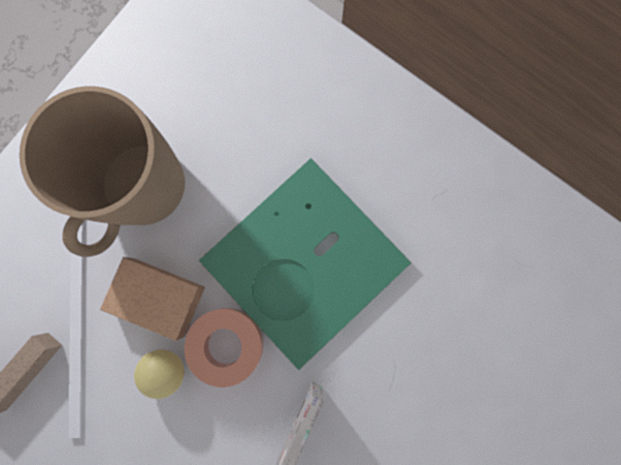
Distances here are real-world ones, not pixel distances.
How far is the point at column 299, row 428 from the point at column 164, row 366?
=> 11.8 cm
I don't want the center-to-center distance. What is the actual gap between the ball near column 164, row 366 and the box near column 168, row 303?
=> 1.1 cm
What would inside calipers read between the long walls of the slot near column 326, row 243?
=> 1.0 cm
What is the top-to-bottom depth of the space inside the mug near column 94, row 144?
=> 10.7 cm
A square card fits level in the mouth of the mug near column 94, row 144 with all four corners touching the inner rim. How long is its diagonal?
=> 8.4 cm
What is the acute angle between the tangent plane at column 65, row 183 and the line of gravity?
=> 4°
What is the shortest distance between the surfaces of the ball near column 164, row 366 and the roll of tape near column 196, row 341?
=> 0.4 cm
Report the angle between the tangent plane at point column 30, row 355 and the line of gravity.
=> 90°
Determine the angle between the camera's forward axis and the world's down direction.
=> 6°
